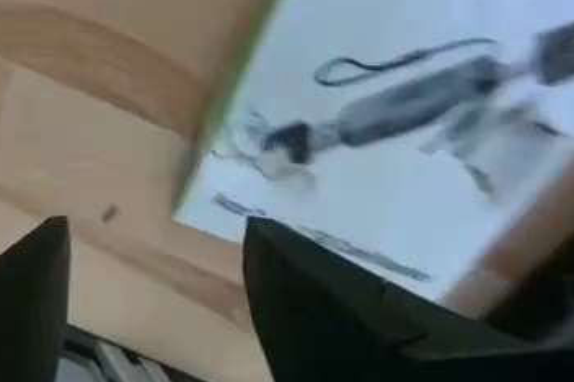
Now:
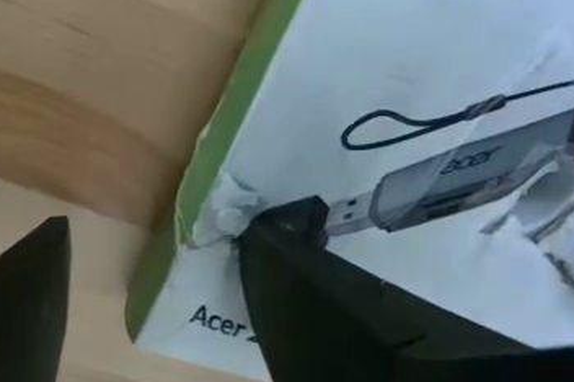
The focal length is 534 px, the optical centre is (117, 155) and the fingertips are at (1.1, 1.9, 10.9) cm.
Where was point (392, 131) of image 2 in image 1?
[351, 72]
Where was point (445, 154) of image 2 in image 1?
[389, 91]
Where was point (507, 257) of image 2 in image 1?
[439, 168]
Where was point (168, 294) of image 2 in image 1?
[200, 184]
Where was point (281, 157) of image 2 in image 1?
[276, 90]
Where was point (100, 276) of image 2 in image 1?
[154, 170]
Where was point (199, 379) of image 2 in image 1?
[224, 258]
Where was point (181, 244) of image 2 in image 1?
[209, 151]
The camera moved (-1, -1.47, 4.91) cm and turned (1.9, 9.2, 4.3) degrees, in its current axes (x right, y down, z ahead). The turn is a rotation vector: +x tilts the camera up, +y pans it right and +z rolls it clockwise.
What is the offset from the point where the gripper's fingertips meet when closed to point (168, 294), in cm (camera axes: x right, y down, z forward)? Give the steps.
Match in image 1: (200, 184)
Lens distortion: small
Corrected for the turn = (200, 184) rotated by (-1.9, -9.2, -4.3) degrees = (116, 198)
Parallax in y = 198 − 294 = -96 px
Pixels from centre = 198 − 155 = 43 px
Depth = (focal length × move down − pixels from centre × move ahead) ÷ parallax = (534 × (-1.47) − 43 × 4.91) ÷ (-96) = (-784.98 − 211.13) ÷ (-96) = -996.11 ÷ (-96) = 10.4 cm
Right of the camera = (x − centre x) × depth ÷ focal length = (168 − 117) × 10.4 ÷ 534 = 1.0 cm
Down from the camera = (y − centre y) × depth ÷ focal length = (294 − 155) × 10.4 ÷ 534 = 2.7 cm
Offset = (right, down, depth) − fingertips = (1.0, 2.7, 10.4) − (1.1, 1.9, 10.9) = (-0.1, 0.8, -0.5) cm
Would closing now pinch that exact spot? yes
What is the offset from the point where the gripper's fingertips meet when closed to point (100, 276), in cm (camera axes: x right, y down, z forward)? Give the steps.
Match in image 1: (154, 170)
Lens distortion: small
Corrected for the turn = (154, 170) rotated by (-1.9, -9.2, -4.3) degrees = (70, 188)
Parallax in y = 188 − 276 = -88 px
Pixels from centre = 188 − 155 = 33 px
Depth = (focal length × move down − pixels from centre × move ahead) ÷ parallax = (534 × (-1.47) − 33 × 4.91) ÷ (-88) = (-784.98 − 162.03) ÷ (-88) = -947.01 ÷ (-88) = 10.8 cm
Right of the camera = (x − centre x) × depth ÷ focal length = (100 − 117) × 10.8 ÷ 534 = -0.3 cm
Down from the camera = (y − centre y) × depth ÷ focal length = (276 − 155) × 10.8 ÷ 534 = 2.4 cm
Offset = (right, down, depth) − fingertips = (-0.3, 2.4, 10.8) − (1.1, 1.9, 10.9) = (-1.4, 0.5, -0.1) cm
Would closing now pinch that exact spot? yes
